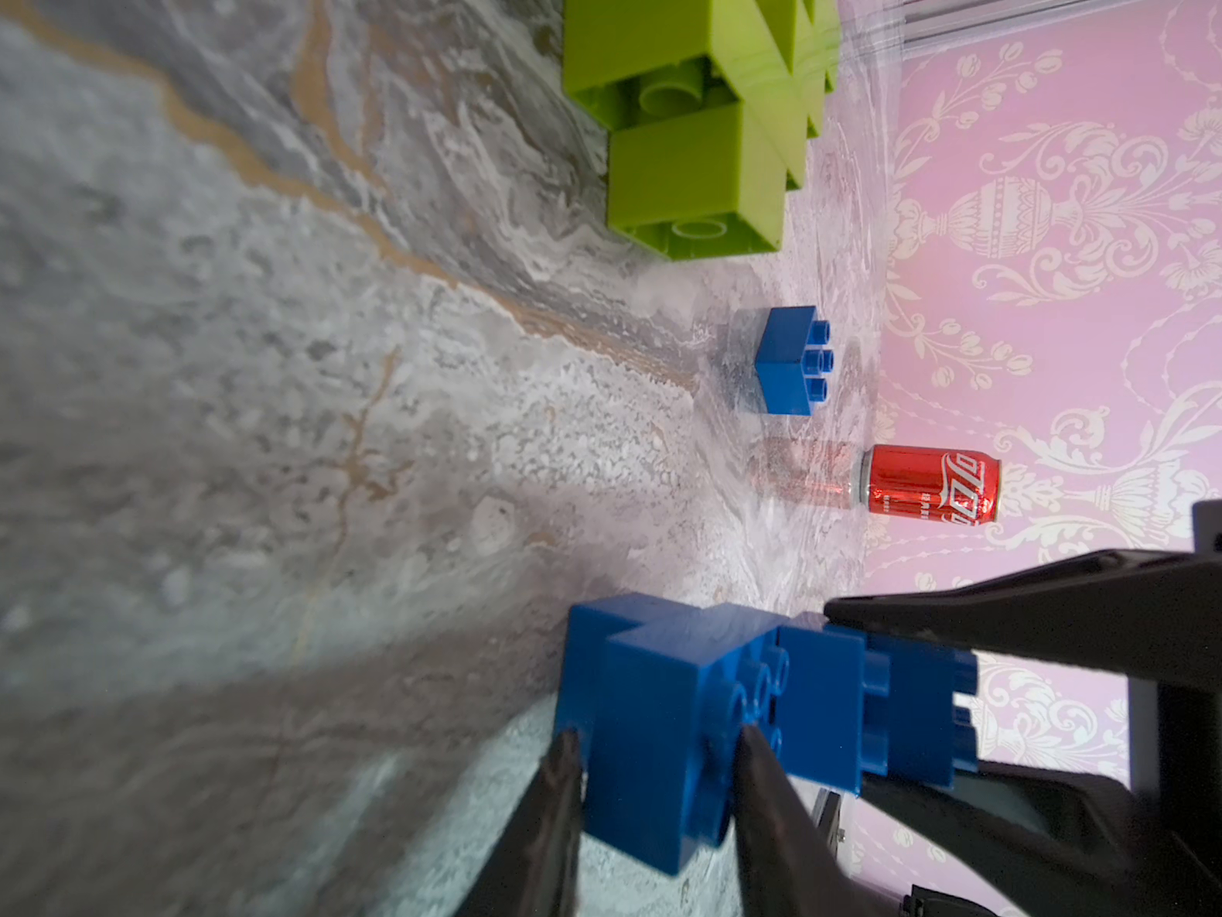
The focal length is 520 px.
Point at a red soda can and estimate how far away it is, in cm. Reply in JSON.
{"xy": [940, 485], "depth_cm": 47.6}
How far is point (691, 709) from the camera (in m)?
0.086
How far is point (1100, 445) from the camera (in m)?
0.554
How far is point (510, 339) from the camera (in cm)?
9.5
